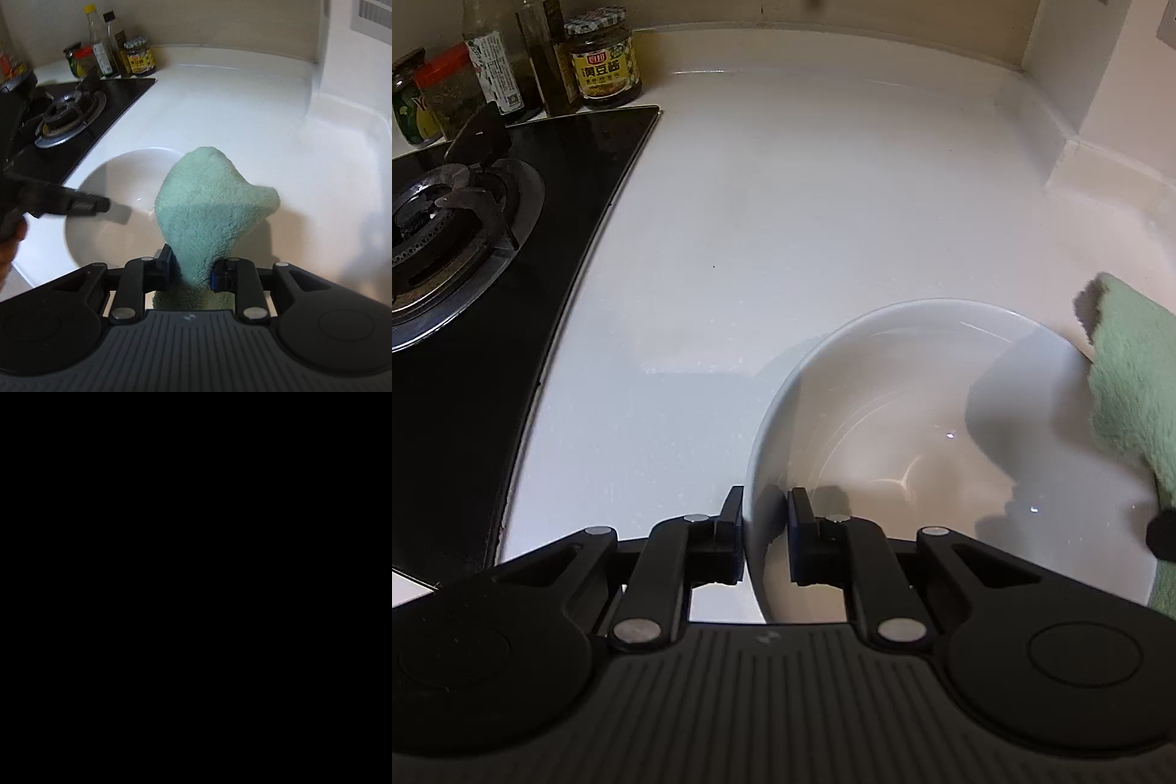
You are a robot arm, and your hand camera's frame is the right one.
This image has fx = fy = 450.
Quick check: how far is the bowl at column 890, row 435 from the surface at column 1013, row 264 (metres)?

Approx. 0.175 m.

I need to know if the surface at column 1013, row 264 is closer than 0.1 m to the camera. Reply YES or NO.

NO.

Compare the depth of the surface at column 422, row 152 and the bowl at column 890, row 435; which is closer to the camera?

The bowl at column 890, row 435.

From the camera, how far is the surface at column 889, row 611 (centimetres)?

Approx. 6.4 cm.

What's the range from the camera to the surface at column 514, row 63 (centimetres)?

Approx. 28.8 cm.

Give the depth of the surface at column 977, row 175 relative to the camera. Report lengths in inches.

Approx. 12.3 in.

